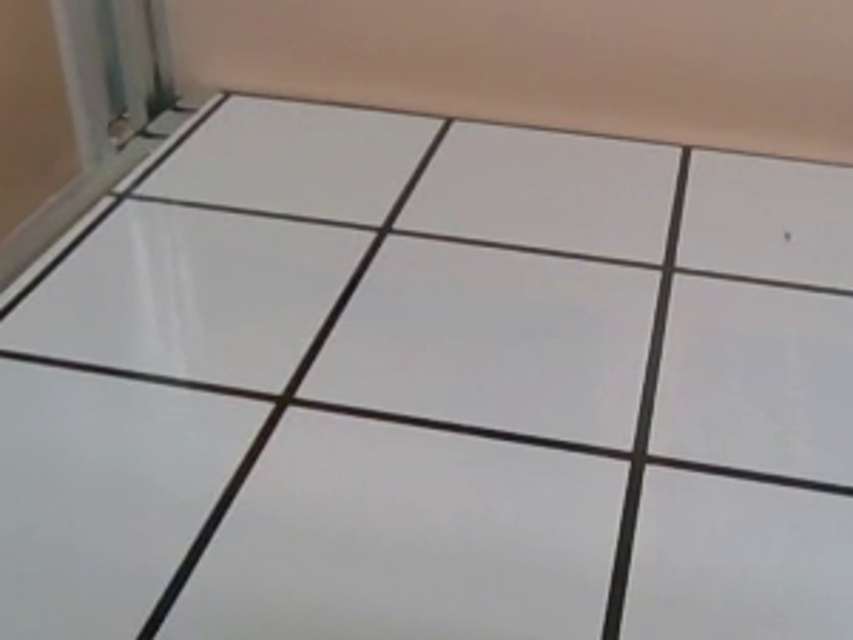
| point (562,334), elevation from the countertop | 0.00 metres. |
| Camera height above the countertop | 0.20 metres. |
